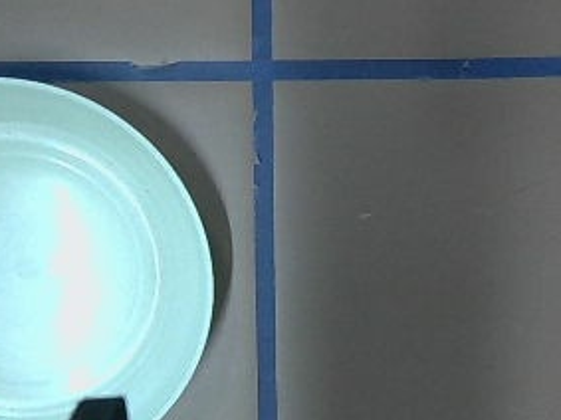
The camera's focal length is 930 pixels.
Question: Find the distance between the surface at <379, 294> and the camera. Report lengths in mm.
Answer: 478 millimeters.

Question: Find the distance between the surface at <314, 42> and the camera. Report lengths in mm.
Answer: 456 millimeters.

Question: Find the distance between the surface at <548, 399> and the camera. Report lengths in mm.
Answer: 485 millimeters.

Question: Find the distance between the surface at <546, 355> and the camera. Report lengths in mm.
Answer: 481 millimeters.

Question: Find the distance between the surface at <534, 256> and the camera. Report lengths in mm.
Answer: 472 millimeters.

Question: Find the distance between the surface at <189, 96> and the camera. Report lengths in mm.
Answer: 462 millimeters.

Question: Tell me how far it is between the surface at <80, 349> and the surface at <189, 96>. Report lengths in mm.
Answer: 142 millimeters.

